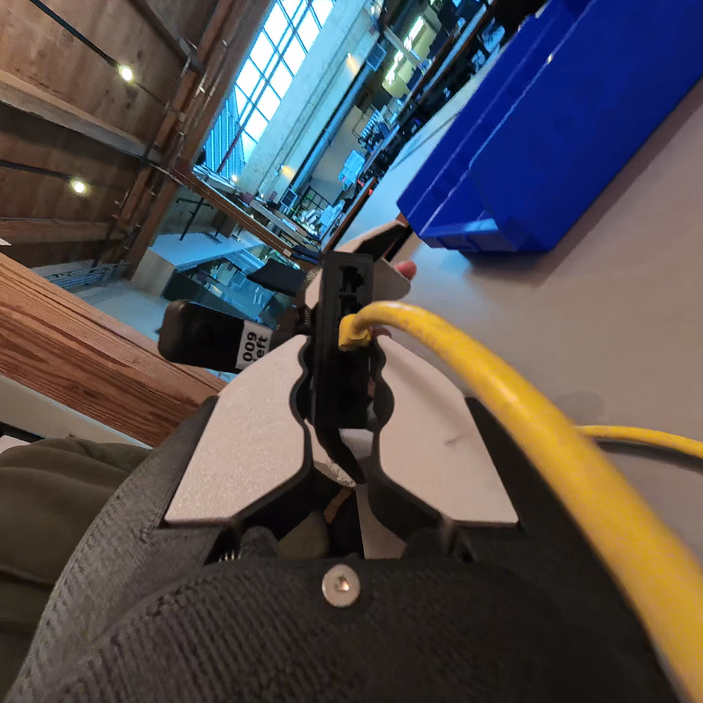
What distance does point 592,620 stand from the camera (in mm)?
50

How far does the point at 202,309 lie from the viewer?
0.745ft

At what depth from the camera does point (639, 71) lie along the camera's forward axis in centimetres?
23.8

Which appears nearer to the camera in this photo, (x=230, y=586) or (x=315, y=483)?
(x=230, y=586)

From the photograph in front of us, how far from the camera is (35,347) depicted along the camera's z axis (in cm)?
67.8

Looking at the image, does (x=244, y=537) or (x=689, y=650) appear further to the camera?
(x=244, y=537)

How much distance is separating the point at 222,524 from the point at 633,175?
0.339 metres

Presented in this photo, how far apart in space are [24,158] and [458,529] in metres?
4.644

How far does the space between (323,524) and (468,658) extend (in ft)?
1.064

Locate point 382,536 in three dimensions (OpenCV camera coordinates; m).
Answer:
(0.023, 0.140, 0.241)

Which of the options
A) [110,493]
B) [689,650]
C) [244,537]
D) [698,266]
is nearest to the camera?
[689,650]

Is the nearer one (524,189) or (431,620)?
(431,620)

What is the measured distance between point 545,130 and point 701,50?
12.3 cm

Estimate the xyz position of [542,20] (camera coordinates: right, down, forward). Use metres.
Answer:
(0.217, -0.377, 0.391)

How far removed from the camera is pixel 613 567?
4.4 cm

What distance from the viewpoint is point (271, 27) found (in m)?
5.004

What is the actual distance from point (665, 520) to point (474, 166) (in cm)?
22.7

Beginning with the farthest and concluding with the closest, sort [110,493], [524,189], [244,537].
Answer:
[110,493]
[524,189]
[244,537]

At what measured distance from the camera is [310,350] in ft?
0.428

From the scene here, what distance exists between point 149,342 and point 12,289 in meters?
0.280

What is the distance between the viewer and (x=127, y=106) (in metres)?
3.810

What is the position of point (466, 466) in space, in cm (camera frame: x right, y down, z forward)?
(2.6, 2.6, 7.4)

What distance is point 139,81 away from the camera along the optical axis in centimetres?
375.2
